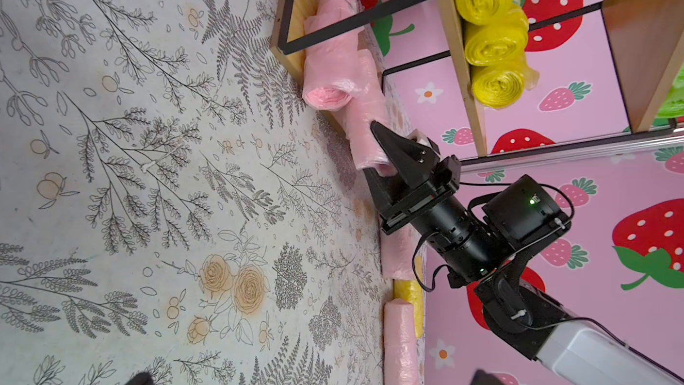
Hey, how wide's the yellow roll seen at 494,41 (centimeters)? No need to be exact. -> 4 centimeters
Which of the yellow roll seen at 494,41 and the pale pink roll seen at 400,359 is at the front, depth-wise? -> The yellow roll
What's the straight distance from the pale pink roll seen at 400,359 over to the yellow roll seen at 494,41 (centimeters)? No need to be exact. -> 42 centimeters
